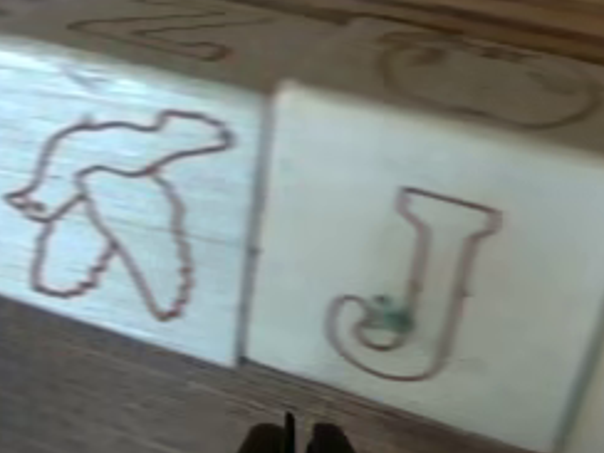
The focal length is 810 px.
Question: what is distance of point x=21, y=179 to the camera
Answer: Approximately 0.078 metres.

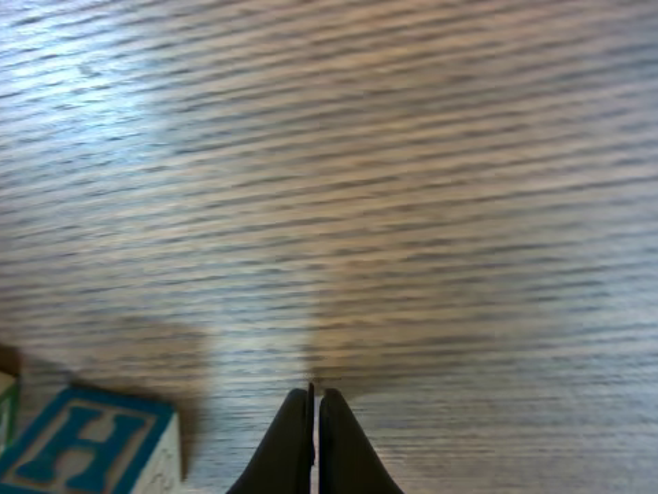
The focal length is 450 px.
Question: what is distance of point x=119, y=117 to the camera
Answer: Approximately 0.078 metres.

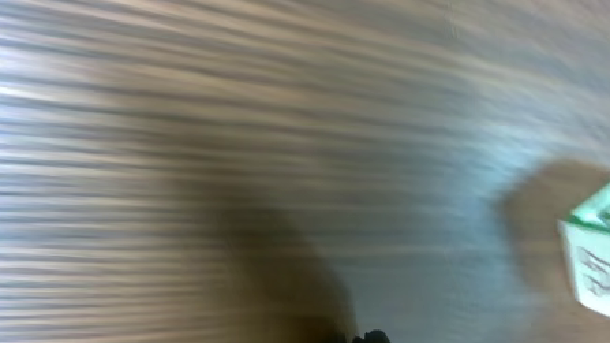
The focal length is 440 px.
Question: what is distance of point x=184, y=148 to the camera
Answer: Approximately 0.079 metres.

